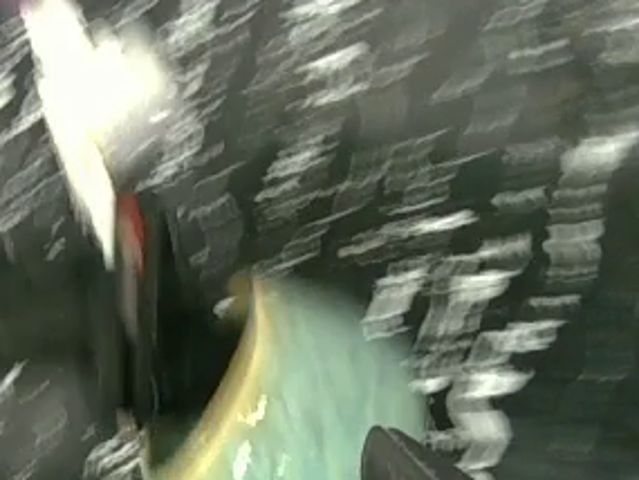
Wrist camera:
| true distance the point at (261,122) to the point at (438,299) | 187 millimeters |
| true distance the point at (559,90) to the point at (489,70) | 47 millimeters |
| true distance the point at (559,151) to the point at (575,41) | 76 millimeters |
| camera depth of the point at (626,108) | 578 millimeters |
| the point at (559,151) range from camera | 580 millimeters |
